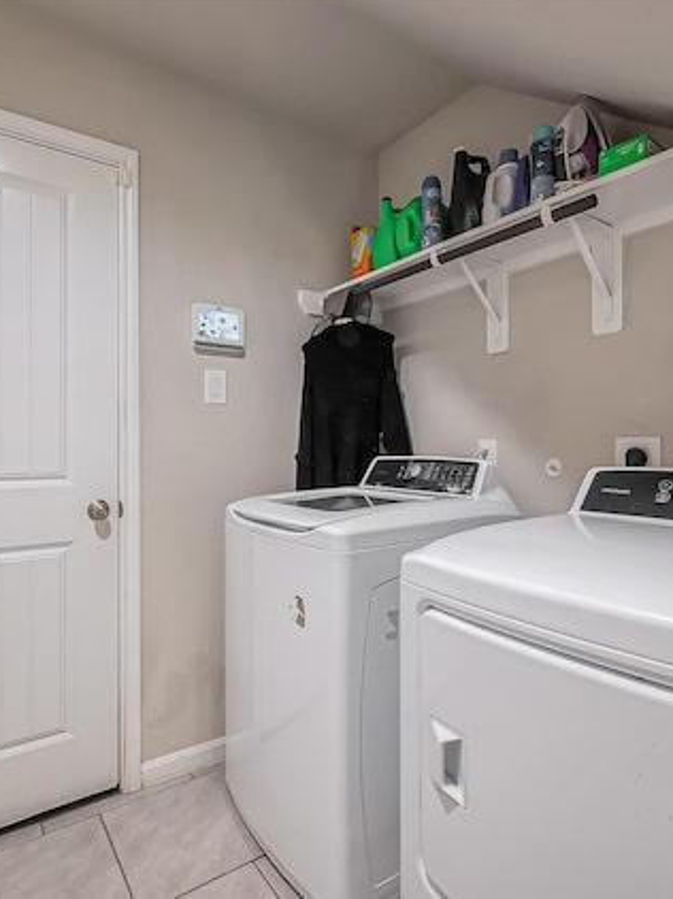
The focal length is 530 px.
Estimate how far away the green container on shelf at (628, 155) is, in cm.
128.5
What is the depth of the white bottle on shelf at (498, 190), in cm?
163.1
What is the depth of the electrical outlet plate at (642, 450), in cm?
146.0
